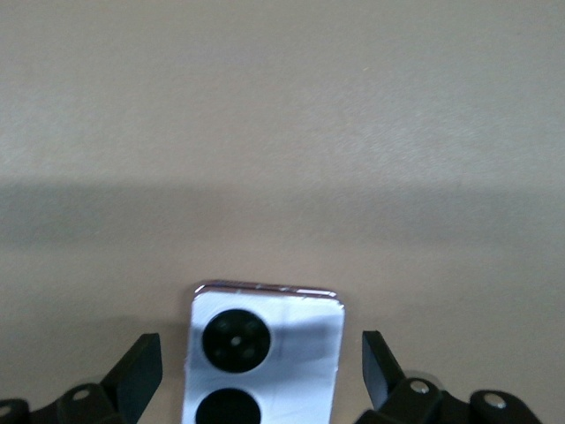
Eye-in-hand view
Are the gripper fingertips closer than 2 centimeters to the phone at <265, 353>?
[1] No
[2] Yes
[2] Yes
